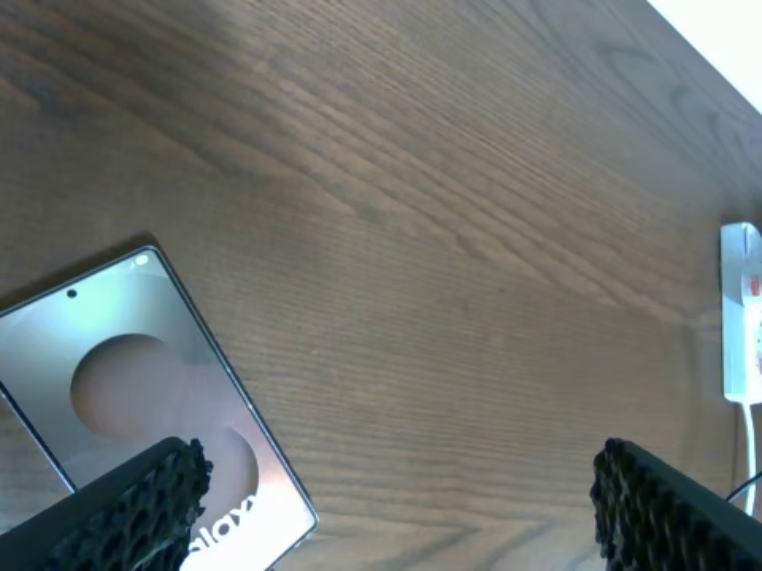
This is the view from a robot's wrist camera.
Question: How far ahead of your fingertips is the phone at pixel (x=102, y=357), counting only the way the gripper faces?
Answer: around 0.112 m

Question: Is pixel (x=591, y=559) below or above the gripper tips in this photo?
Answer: below

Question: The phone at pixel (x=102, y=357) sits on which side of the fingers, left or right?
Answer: left

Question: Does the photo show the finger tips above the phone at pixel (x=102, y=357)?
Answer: no

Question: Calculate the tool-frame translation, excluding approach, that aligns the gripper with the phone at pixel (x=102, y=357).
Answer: left: 0.127 m and down: 0.052 m

